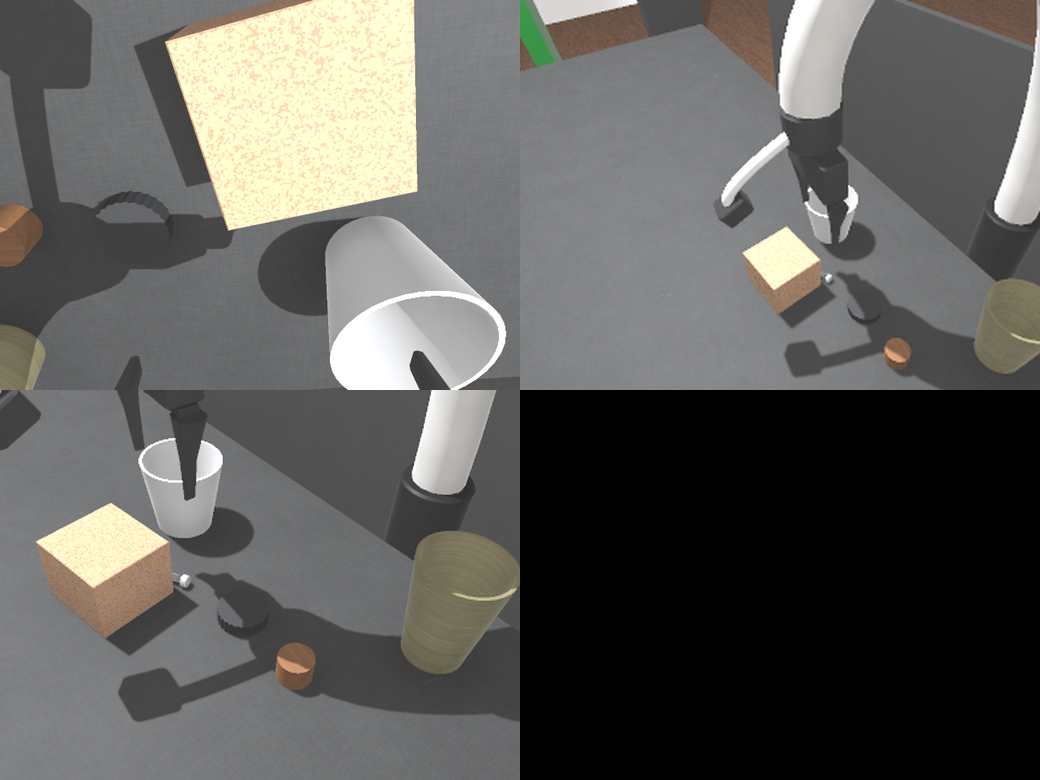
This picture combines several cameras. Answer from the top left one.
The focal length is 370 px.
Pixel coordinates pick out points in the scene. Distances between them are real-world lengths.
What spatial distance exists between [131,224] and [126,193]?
19 millimetres

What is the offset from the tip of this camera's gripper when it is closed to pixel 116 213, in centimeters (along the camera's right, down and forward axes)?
(-9.2, -4.2, 9.9)

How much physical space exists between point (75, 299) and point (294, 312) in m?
0.167

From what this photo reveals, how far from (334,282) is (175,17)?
0.164 meters

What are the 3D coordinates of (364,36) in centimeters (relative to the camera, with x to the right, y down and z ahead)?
(3.5, -5.4, 12.6)

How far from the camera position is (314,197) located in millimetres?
157

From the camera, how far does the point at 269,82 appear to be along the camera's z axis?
0.132m

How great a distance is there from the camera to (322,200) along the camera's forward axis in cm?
15.8

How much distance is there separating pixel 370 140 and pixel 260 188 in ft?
0.155

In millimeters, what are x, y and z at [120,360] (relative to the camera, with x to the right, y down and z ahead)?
(-119, 140, 305)

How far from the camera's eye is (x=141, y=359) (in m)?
0.305

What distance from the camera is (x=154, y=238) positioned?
22.7 centimetres

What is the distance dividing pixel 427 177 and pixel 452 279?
7.2 cm

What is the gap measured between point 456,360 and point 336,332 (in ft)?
0.258

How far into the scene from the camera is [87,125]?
20.3cm

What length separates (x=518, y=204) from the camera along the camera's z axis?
0.241 metres

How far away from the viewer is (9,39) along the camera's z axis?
0.587 ft

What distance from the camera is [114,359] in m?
0.305

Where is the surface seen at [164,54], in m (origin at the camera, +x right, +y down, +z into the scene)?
(-0.049, -0.072, 0.186)
